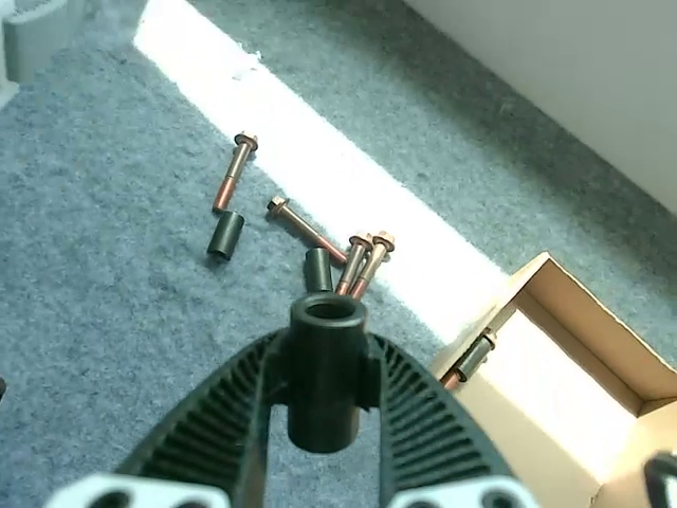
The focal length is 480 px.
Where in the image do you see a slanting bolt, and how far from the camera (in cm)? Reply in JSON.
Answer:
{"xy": [306, 227], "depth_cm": 37.0}

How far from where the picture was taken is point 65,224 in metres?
0.334

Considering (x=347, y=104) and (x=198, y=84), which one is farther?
(x=347, y=104)

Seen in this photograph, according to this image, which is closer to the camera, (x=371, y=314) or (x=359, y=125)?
(x=371, y=314)

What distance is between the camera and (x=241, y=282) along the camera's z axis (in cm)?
34.7

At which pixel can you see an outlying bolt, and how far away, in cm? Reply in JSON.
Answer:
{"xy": [234, 173], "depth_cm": 37.5}

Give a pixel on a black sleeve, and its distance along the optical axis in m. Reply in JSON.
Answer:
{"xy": [327, 387], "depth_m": 0.114}

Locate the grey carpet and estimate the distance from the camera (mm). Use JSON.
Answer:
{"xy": [128, 318], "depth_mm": 318}

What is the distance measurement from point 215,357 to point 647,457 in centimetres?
30.3

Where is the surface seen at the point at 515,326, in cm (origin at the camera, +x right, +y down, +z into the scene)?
(13.3, 5.8, 38.5)

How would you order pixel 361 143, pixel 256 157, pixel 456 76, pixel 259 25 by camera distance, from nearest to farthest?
pixel 256 157 → pixel 361 143 → pixel 259 25 → pixel 456 76

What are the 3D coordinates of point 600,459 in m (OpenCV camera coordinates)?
(0.184, 0.151, 0.353)

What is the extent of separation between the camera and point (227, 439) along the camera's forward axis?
88mm

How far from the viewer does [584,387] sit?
1.230ft

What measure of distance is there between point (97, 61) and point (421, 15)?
0.334 meters

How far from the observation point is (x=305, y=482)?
301 millimetres

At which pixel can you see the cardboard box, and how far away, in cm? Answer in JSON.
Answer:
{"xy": [507, 443], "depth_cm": 34.2}

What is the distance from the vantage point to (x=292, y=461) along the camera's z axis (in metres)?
0.304

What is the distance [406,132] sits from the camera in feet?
1.472

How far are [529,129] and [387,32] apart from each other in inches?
7.05

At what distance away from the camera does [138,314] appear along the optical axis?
1.052 feet
